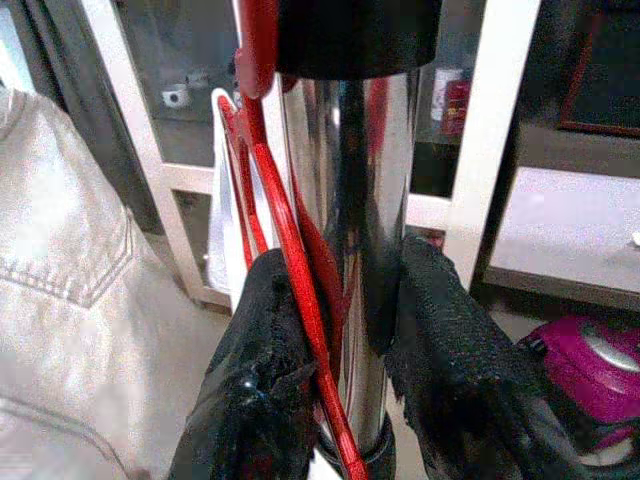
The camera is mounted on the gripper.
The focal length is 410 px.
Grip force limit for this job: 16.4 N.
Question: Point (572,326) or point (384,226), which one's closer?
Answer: point (384,226)

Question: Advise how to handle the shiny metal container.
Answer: Grip its sides firmly, keep upright

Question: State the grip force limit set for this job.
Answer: The grip force limit is 16.4 N.

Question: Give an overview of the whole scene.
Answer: Two dark gripper fingers hold a shiny metal container with a black top, with red strips running alongside it. Behind it is a white-framed cabinet with glass panels. Pale fabric with visible stitching fills the left side, and a magenta appliance-like object sits at the lower right.

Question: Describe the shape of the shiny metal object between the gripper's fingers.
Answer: It is a tall, upright cylinder.

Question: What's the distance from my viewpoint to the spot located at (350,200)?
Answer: ~65mm

